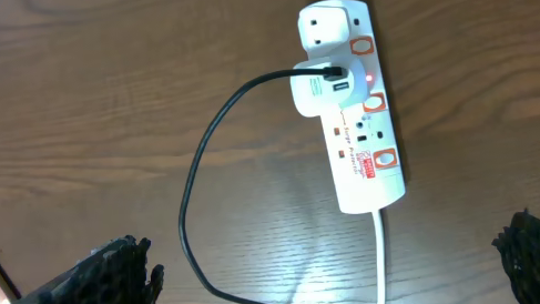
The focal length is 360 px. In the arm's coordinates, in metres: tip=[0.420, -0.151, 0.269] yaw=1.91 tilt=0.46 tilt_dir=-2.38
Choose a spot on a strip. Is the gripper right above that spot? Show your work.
Strip: pixel (360, 142)
Spot straight below the gripper: (366, 157)
Gap right in the picture ≈ -0.006 m
Gap up in the picture ≈ 0.014 m
Picture right, in the arm's axes = (cos(yaw), sin(yaw)) = (cos(1.91), sin(1.91)) = (-0.333, 0.943)
Picture up, in the arm's axes = (-sin(yaw), cos(yaw)) = (-0.943, -0.333)
Move = gap right · picture right + gap up · picture up = -0.006 · (-0.333, 0.943) + 0.014 · (-0.943, -0.333) = (-0.011, -0.010) m
New position = tip + move = (0.420, -0.151) + (-0.011, -0.010) = (0.409, -0.161) m
Length of the move = √((-0.011)² + (-0.010)²) = 0.015 m
Lined up (within 0.02 m)? 0.015 < 0.02, so yes
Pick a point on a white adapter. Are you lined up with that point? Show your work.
White adapter: pixel (319, 90)
Spot straight below the gripper: (366, 157)
Gap right in the picture ≈ -0.040 m
Gap up in the picture ≈ 0.063 m
Picture right, in the arm's axes = (cos(yaw), sin(yaw)) = (cos(1.91), sin(1.91)) = (-0.333, 0.943)
Picture up, in the arm's axes = (-sin(yaw), cos(yaw)) = (-0.943, -0.333)
Move = gap right · picture right + gap up · picture up = -0.040 · (-0.333, 0.943) + 0.063 · (-0.943, -0.333) = (-0.046, -0.059) m
New position = tip + move = (0.420, -0.151) + (-0.046, -0.059) = (0.374, -0.210) m
Length of the move = √((-0.046)² + (-0.059)²) = 0.075 m
Lined up (within 0.02 m)? 0.075 ≥ 0.02, so no
